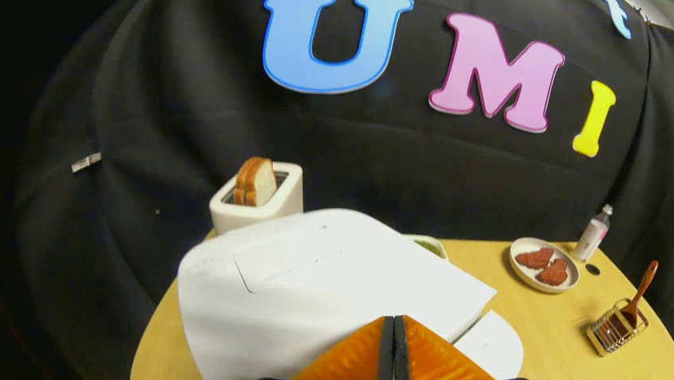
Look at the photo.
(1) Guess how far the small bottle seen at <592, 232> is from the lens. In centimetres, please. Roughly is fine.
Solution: 42 centimetres.
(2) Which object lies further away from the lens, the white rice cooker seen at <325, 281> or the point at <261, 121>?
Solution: The point at <261, 121>.
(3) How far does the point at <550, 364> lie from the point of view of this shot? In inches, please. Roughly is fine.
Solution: 8 inches.
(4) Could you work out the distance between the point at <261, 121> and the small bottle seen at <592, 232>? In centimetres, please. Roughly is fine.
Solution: 92 centimetres.
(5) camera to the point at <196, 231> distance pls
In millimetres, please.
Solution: 705 millimetres.
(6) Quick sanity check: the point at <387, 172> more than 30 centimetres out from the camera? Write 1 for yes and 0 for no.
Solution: 1
